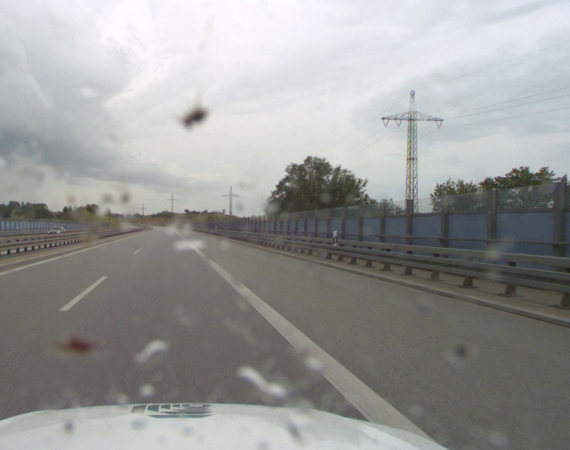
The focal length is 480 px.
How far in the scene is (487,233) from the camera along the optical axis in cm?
1350

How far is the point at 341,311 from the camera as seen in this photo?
8.87 meters

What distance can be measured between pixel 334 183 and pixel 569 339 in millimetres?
36930

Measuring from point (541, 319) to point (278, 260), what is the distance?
1285 cm

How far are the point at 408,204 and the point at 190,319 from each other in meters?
10.9

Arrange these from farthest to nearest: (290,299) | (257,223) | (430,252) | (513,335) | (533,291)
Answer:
(257,223)
(430,252)
(533,291)
(290,299)
(513,335)

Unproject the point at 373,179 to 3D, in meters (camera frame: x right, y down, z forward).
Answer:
(6.76, -3.73, 42.88)

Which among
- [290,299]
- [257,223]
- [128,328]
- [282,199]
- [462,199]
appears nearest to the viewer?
[128,328]

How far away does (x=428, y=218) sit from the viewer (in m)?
16.2

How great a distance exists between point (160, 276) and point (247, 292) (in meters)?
4.06

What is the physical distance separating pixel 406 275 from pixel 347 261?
490 cm

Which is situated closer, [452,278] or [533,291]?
[533,291]

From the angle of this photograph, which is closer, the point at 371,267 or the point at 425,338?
the point at 425,338

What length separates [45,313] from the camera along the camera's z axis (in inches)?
303

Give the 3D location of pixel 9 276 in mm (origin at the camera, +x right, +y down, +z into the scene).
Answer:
(-8214, 1577, 13123)

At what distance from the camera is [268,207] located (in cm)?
4779

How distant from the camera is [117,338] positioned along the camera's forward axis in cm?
622

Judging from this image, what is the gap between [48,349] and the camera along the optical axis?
5458mm

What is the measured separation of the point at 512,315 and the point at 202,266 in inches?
427

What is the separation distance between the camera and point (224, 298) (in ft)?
32.5

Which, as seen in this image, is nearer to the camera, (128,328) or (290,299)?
(128,328)

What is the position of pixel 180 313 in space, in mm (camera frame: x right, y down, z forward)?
(-1784, 1490, 8026)

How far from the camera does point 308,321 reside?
7.81 m
